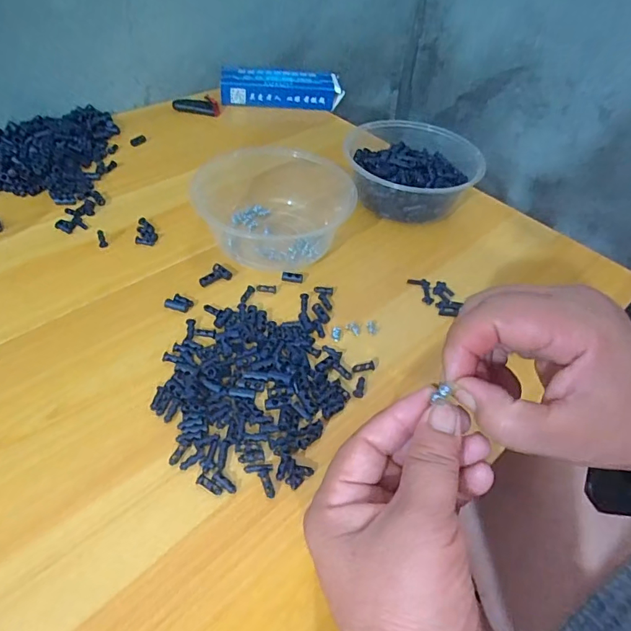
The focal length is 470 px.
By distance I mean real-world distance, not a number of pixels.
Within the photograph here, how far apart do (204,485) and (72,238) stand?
10.85 inches

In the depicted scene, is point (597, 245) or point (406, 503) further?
point (597, 245)

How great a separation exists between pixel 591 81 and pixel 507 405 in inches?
30.72

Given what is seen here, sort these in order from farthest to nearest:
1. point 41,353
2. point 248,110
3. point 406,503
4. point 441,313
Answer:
point 248,110
point 441,313
point 41,353
point 406,503

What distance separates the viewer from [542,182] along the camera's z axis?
33.84 inches

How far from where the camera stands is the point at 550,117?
813mm

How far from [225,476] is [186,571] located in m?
0.054

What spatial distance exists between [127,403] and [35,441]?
0.187 ft

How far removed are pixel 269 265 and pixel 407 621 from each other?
31.0 cm

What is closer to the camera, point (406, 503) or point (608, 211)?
point (406, 503)

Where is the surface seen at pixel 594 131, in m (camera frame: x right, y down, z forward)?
(0.461, -0.304, 0.777)

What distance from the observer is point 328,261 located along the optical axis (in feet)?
1.431

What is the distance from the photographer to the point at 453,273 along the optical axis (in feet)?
1.468

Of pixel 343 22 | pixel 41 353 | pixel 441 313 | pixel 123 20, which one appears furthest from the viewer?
pixel 343 22

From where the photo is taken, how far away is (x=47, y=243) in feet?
1.386

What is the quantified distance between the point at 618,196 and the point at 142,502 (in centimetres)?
86.2

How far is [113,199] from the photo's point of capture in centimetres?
47.6

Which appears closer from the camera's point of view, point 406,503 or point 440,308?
point 406,503

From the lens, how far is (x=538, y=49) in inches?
30.30

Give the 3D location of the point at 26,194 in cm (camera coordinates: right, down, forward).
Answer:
(-28.5, -11.9, 46.3)

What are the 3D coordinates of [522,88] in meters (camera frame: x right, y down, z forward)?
(0.361, -0.394, 0.817)

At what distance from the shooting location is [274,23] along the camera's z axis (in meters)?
0.715

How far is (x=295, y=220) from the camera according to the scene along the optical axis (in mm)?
471
